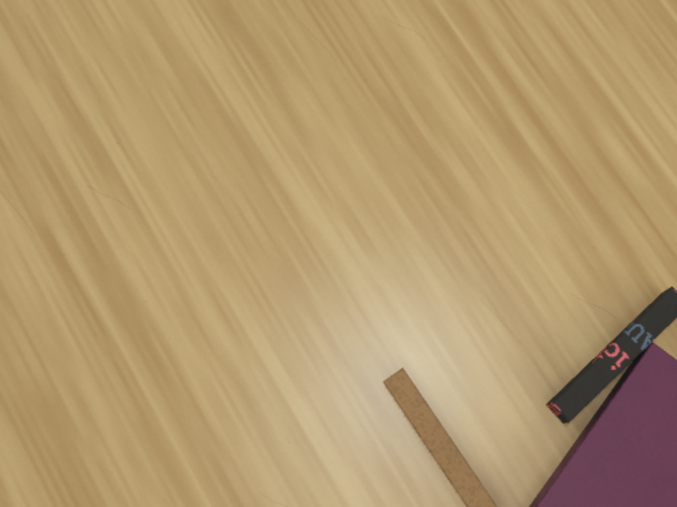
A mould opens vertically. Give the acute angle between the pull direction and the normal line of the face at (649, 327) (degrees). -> 0
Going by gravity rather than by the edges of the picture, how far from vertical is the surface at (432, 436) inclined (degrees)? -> 89
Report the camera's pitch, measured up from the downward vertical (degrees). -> 13
